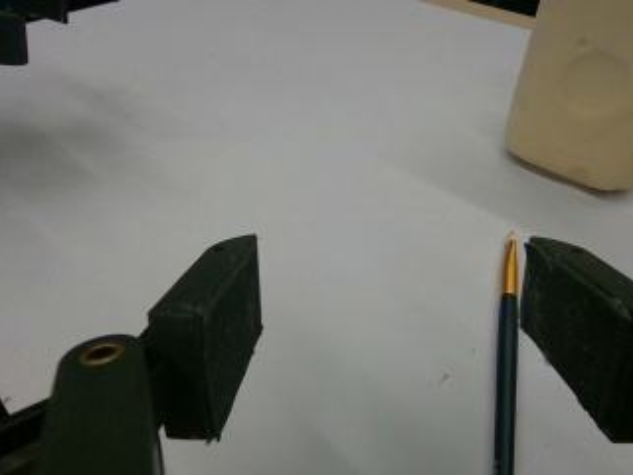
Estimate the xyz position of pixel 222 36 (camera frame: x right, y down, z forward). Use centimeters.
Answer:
(-9.2, -19.9, 43.4)

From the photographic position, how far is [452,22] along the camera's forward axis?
1.449ft

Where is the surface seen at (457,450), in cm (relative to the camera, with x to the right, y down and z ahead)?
(5.0, 7.5, 14.6)

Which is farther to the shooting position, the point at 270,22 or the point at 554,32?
the point at 270,22

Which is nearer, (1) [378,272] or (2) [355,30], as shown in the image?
(1) [378,272]

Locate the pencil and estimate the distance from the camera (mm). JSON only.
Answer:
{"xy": [505, 365], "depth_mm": 163}

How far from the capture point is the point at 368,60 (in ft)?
1.258

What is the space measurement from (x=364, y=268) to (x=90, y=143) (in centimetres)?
21.6

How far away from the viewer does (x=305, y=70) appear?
373 mm

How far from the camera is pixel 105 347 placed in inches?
2.67

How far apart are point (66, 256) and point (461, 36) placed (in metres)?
0.390

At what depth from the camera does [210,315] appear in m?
0.072

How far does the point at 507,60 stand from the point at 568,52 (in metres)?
0.190

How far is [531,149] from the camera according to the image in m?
0.244

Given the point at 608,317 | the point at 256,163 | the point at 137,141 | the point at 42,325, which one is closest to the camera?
the point at 608,317

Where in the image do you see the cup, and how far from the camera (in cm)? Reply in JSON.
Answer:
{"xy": [618, 90], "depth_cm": 19.4}

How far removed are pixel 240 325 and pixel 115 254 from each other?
16.9cm

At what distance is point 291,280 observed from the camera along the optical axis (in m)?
0.208

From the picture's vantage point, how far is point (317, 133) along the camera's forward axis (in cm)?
30.0
